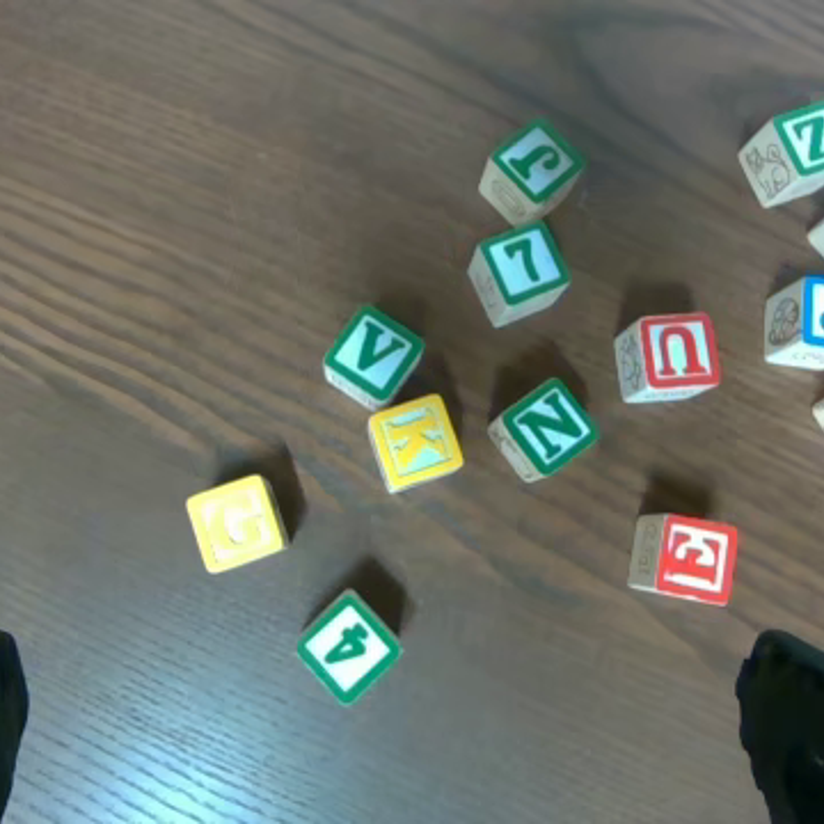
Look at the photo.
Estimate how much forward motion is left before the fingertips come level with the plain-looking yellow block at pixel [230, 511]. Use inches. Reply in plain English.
The plain-looking yellow block at pixel [230, 511] lies ahead of the gripper tips, along the gripper axis, by 6.5 in.
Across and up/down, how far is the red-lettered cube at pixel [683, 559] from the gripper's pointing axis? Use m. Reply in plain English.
The sideways and vertical offset from the gripper's axis to the red-lettered cube at pixel [683, 559] is 0.118 m to the right and 0.103 m down.
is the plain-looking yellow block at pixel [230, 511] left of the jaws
yes
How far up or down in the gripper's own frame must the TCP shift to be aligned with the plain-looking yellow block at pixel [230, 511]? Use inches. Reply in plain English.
The gripper's vertical error to the plain-looking yellow block at pixel [230, 511], expressed in its own frame, is 3.4 in down.
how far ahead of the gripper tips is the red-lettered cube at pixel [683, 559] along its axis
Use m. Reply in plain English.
Projected onto the approach axis, the distance from the fingertips to the red-lettered cube at pixel [683, 559] comes to 0.159 m.
